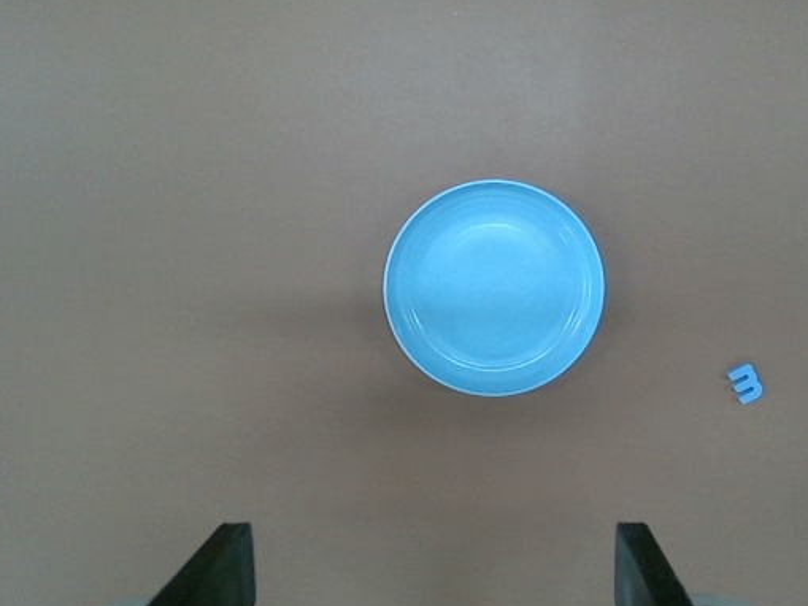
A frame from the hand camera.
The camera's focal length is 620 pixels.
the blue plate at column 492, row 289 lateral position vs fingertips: right: 2.6 cm
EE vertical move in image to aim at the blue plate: up
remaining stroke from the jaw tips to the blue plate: 41.1 cm
